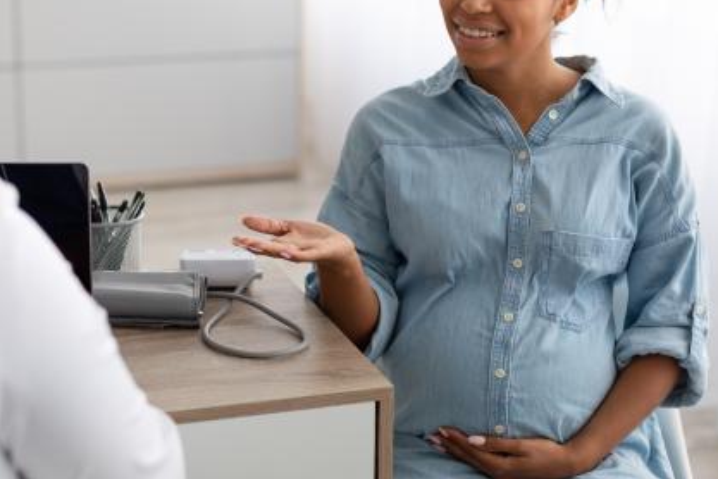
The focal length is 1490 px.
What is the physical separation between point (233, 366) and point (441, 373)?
339mm

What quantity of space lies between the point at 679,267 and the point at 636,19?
1735 millimetres

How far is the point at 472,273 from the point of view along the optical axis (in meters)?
1.94

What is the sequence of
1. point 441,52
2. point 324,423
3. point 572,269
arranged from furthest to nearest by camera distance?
point 441,52, point 572,269, point 324,423

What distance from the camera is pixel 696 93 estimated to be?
3432mm

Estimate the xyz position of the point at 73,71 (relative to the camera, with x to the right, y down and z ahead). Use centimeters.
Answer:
(-98, -58, 507)

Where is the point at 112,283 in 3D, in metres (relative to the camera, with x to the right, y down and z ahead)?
(-0.30, 0.05, 1.83)

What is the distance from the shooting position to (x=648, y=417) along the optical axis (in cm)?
196

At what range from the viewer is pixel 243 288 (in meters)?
1.94

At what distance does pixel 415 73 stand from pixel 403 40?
172mm

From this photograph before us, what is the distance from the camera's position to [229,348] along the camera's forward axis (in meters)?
1.72

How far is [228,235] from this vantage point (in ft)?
15.4

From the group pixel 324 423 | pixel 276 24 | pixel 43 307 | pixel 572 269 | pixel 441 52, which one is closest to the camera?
pixel 43 307

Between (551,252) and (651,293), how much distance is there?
145 millimetres

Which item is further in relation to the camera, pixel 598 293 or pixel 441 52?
pixel 441 52

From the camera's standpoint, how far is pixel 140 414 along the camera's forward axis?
3.86ft

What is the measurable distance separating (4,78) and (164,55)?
555mm

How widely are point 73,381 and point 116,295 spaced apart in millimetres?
730

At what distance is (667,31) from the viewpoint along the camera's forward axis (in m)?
3.47

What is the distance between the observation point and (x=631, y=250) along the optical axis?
1.96 meters

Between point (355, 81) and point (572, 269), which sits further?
point (355, 81)

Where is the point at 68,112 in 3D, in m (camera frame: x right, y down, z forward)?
(-1.00, -0.44, 5.10)

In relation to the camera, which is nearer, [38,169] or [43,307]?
[43,307]
